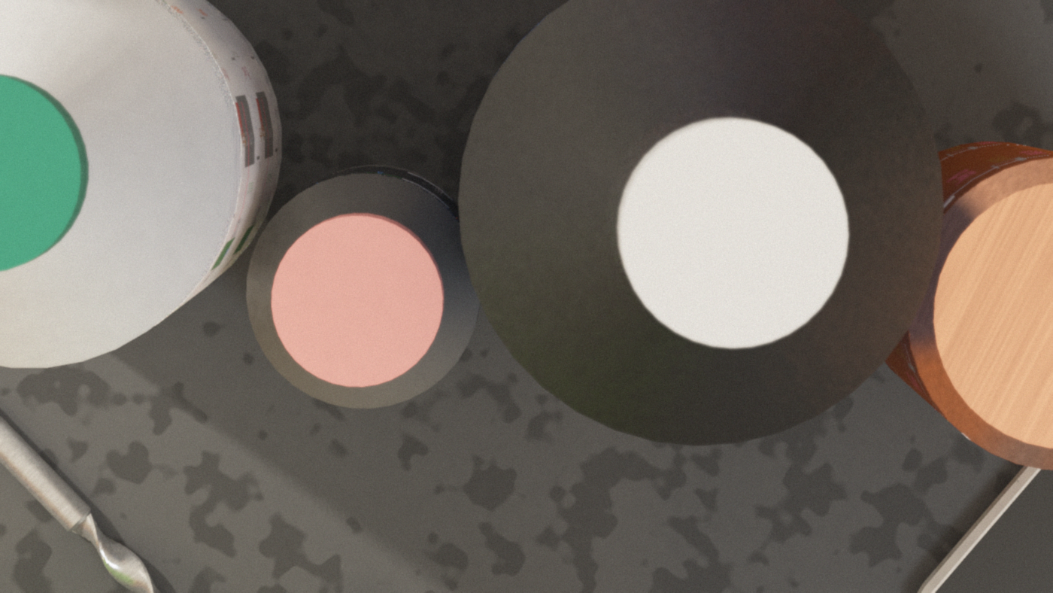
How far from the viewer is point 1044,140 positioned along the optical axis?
0.91 meters

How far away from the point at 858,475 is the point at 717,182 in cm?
31.1

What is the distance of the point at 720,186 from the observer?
0.61 metres

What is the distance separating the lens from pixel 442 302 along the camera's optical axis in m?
0.81

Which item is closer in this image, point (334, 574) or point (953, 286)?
point (953, 286)

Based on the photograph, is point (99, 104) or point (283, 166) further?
point (283, 166)

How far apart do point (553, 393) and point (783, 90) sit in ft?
0.23

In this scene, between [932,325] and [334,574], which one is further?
[334,574]

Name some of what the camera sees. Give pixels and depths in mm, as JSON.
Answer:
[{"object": "bottle", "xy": [363, 287], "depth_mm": 808}]

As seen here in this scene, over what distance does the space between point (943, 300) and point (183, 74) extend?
13.4 cm

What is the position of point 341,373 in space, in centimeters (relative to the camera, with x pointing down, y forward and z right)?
(1.4, 80.8, -3.2)

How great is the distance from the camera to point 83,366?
2.985ft

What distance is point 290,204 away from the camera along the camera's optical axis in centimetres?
83.6

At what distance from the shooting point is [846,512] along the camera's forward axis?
911mm

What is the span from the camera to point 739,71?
682mm

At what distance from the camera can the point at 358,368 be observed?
80.8cm

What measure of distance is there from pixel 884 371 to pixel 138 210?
223 millimetres

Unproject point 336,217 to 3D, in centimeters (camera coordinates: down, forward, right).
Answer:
(-1.4, 80.9, -3.3)
